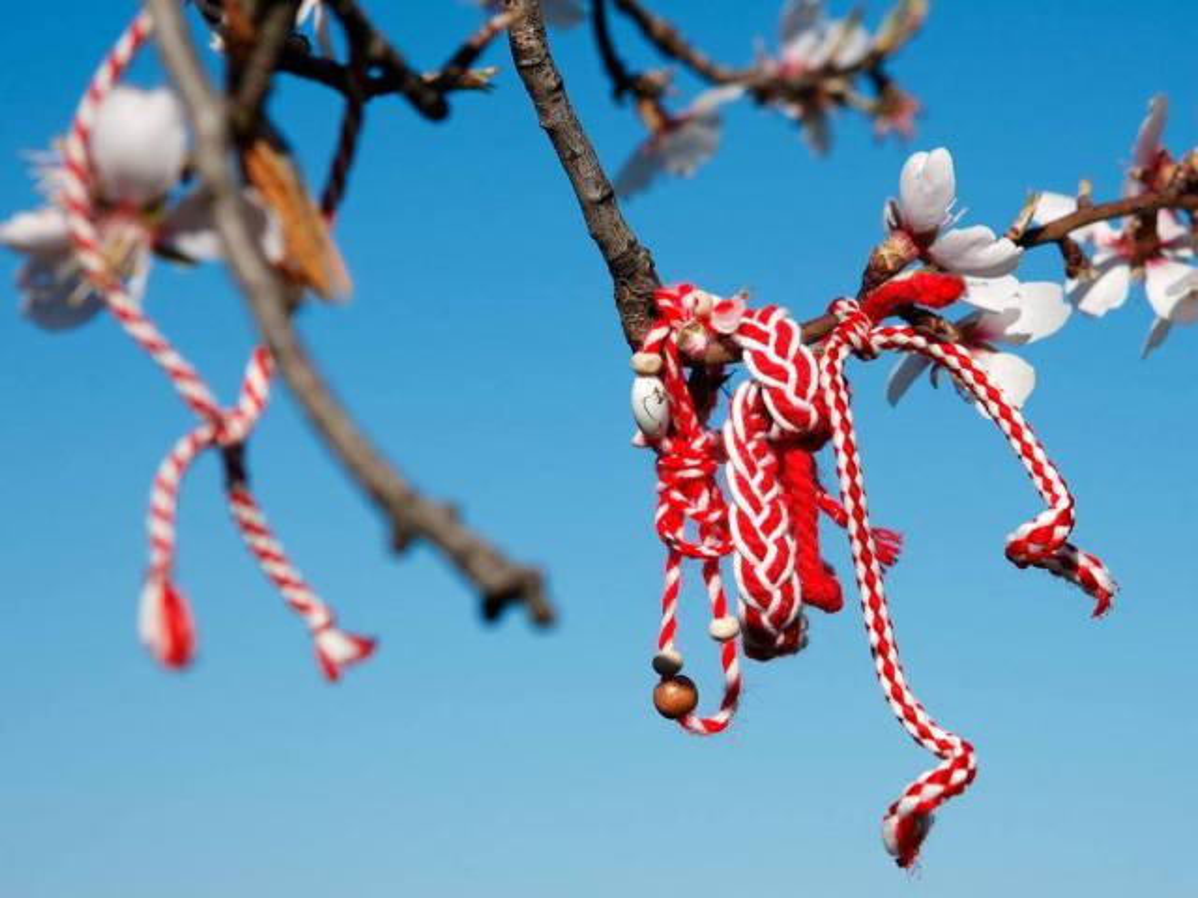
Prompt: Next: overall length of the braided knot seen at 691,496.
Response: It's about 2.1 centimetres long.

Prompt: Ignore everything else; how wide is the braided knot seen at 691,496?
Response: It's about 1.2 centimetres across.

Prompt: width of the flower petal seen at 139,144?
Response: Just about 1.5 centimetres.

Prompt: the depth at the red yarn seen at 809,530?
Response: Close to 45.7 centimetres.

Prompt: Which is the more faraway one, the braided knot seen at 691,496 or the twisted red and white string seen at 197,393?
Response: The farther one is the braided knot.

